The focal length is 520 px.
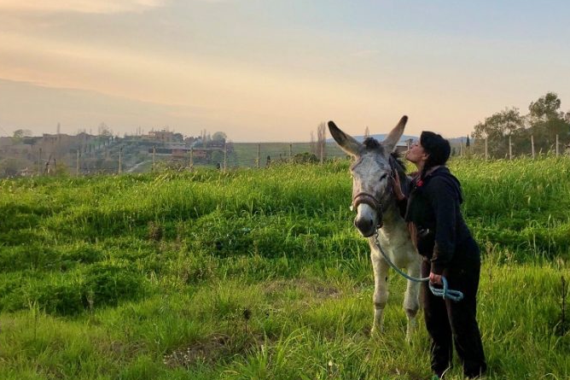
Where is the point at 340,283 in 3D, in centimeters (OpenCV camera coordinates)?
(81, 134, 758)

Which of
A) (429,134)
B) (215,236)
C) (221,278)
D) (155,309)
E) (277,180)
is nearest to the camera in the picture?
(429,134)

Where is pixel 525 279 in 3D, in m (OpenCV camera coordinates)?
(2.99, 1.11, 6.48)

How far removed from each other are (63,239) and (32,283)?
2.51 m

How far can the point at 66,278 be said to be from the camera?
8074mm

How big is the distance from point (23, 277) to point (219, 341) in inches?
176

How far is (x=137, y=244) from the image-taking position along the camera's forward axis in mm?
9957

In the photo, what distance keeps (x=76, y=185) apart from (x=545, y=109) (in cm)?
5496

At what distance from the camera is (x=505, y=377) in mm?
4564

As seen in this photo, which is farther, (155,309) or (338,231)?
(338,231)

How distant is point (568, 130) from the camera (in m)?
56.2

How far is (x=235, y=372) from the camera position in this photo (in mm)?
4545

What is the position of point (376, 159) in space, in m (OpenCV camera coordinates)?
(0.88, -0.30, 4.93)

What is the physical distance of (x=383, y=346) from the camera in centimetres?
518

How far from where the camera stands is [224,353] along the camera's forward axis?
5382mm

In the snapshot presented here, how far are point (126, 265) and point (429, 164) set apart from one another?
19.4ft

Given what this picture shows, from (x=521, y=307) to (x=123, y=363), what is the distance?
13.8 feet

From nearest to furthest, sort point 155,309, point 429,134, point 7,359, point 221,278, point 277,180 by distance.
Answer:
point 429,134
point 7,359
point 155,309
point 221,278
point 277,180

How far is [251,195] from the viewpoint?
11.8 metres

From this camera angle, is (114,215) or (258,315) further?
(114,215)

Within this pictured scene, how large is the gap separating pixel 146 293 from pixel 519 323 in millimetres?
4927

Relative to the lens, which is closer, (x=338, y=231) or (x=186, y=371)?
(x=186, y=371)

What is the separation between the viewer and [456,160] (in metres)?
18.0
